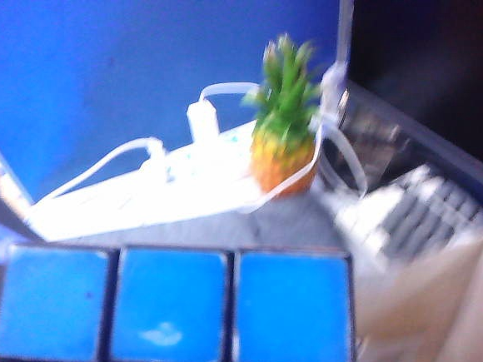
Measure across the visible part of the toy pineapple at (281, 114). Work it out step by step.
Real span ≈ 19.2 cm
Edges: (275, 186), (289, 37)
Apparent span = √((289 - 275)² + (186 - 37)²) = 150 px
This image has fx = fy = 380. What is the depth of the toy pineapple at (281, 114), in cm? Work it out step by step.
Distance from the camera = focal length × real span / apparent span = 380 × 19.2 / 150 = 48.6 cm
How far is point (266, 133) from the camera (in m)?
0.508
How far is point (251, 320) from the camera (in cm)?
6.6
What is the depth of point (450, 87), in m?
0.317
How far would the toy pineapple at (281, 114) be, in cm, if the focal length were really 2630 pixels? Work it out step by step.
Distance from the camera = focal length × real span / apparent span = 2630 × 19.2 / 150 = 336.6 cm
